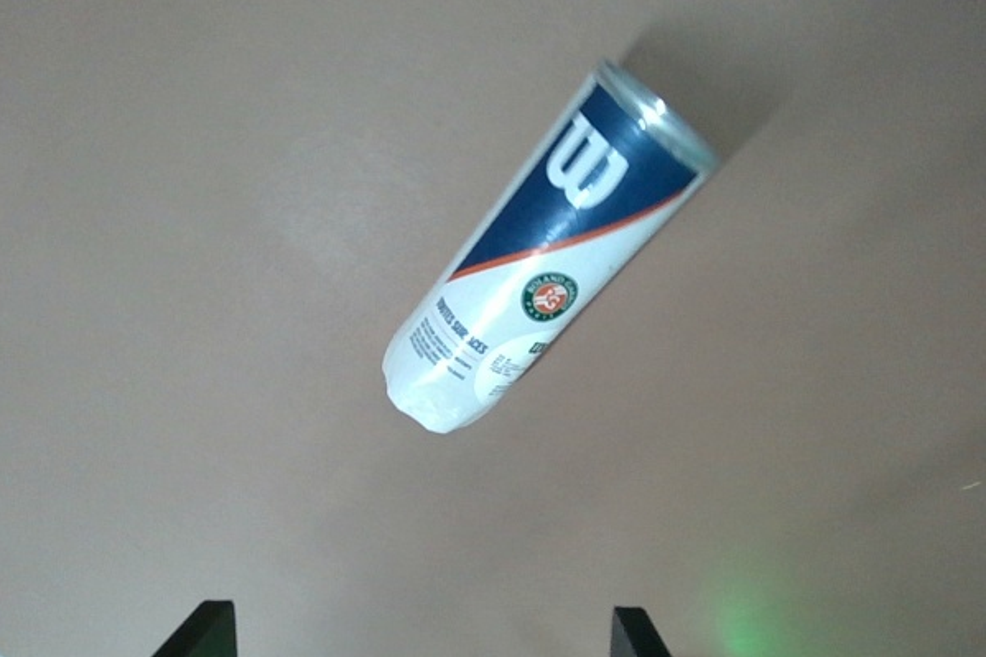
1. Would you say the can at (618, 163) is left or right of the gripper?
right
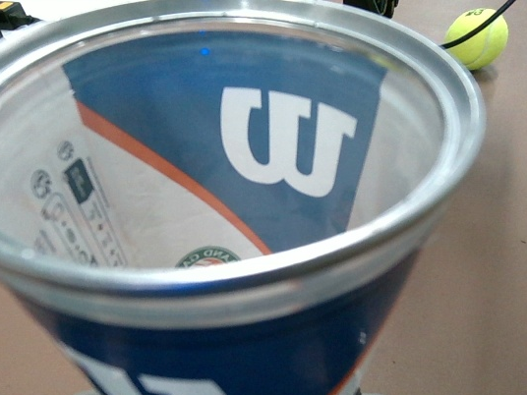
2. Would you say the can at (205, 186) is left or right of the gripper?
left
